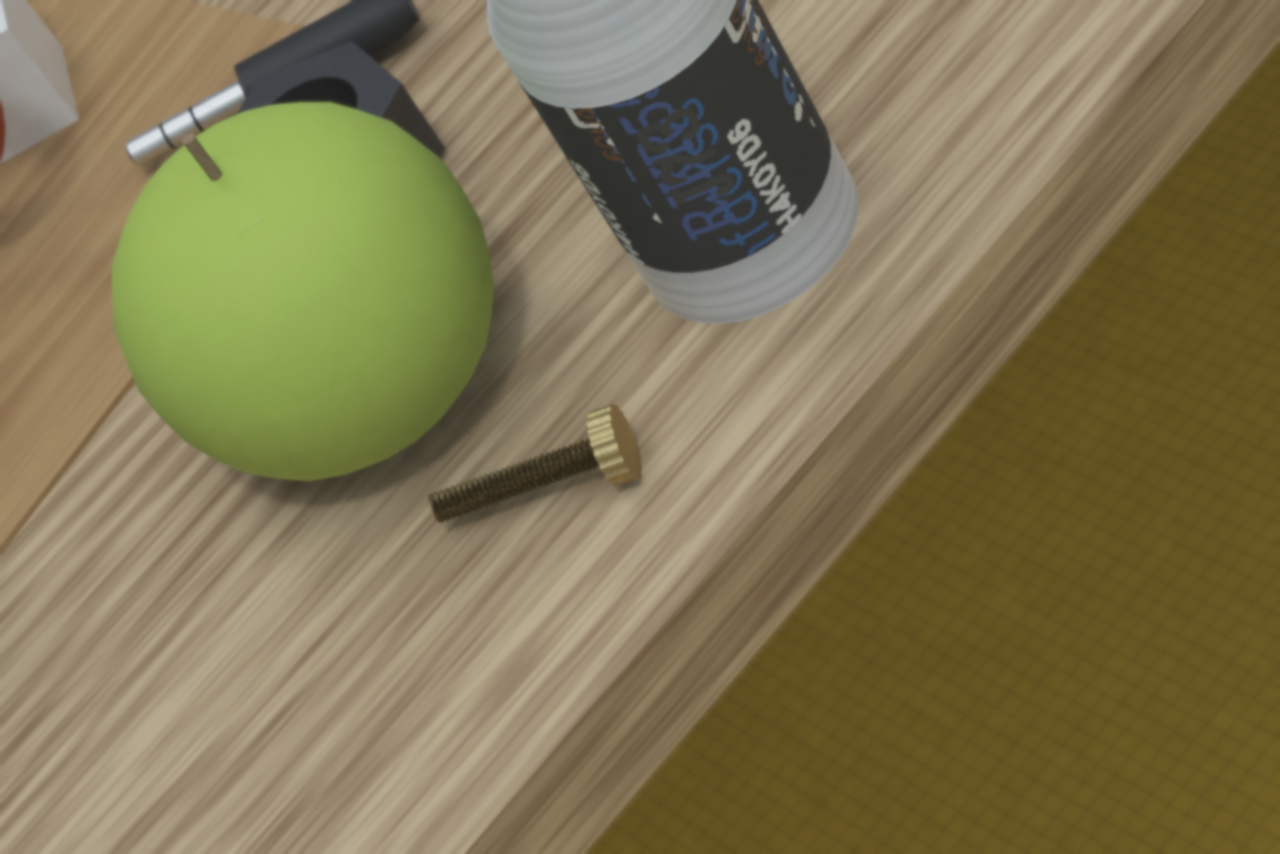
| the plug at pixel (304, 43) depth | 644 mm |
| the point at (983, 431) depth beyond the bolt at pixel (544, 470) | 974 mm |
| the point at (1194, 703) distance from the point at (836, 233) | 853 mm |
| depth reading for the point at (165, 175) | 550 mm |
